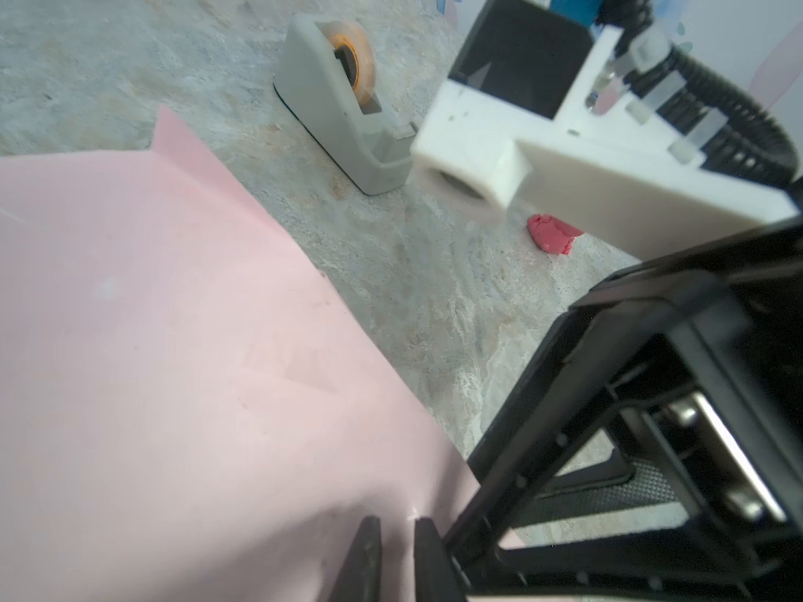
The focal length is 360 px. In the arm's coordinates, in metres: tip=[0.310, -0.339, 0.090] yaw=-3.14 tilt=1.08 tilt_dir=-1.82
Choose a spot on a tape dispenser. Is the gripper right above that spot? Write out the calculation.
Tape dispenser: at (338, 128)
Where the gripper would land: (385, 533)
Offset right in the picture: about -0.024 m
Offset up in the picture: about 0.239 m
Picture right, in the arm's axes = (cos(yaw), sin(yaw)) = (cos(-3.14), sin(-3.14)) = (-1.000, -0.002)
Picture up, in the arm's axes = (-sin(yaw), cos(yaw)) = (0.002, -1.000)
Move = offset right * picture right + offset up * picture up = -0.024 * (-1.000, -0.002) + 0.239 * (0.002, -1.000) = (0.024, -0.239) m
New position = tip + move = (0.310, -0.339) + (0.024, -0.239) = (0.334, -0.578) m
Length of the move = sqrt(0.024^2 + (-0.239)^2) = 0.240 m
Lined up (within 0.02 m)? 0.240 >= 0.02, so no
